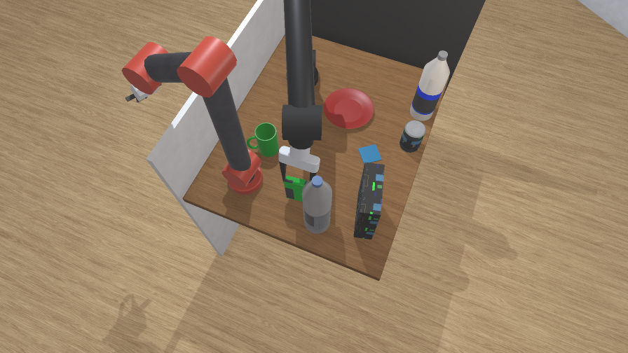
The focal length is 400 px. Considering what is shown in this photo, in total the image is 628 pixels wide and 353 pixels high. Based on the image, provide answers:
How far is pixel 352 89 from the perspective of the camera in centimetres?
160.6

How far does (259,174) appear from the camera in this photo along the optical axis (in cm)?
141.4

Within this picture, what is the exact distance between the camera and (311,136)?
3.592 feet

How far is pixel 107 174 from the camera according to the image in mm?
2245

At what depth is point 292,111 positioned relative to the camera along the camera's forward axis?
1079 mm

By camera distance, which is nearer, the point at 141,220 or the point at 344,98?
the point at 344,98

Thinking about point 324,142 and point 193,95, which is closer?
point 193,95

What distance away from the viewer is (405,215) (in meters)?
2.121

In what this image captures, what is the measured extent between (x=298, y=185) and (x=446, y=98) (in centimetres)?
153.6

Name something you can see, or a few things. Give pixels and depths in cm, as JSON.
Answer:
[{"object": "plate", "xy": [348, 108], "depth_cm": 158.3}, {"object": "box", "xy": [294, 188], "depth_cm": 132.8}, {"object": "bottle", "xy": [317, 204], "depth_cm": 114.0}, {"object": "can", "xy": [412, 136], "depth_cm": 139.8}]

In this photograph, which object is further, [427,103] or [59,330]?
[59,330]

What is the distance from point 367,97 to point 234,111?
0.686 meters

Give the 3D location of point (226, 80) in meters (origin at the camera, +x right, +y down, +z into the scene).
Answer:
(-0.211, -0.231, 0.962)

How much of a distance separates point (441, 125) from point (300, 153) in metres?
1.466

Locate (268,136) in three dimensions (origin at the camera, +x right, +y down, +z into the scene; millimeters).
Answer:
(-169, -148, 1501)

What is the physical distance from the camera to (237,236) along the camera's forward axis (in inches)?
81.61

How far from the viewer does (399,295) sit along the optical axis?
1932mm

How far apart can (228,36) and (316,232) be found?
1892mm
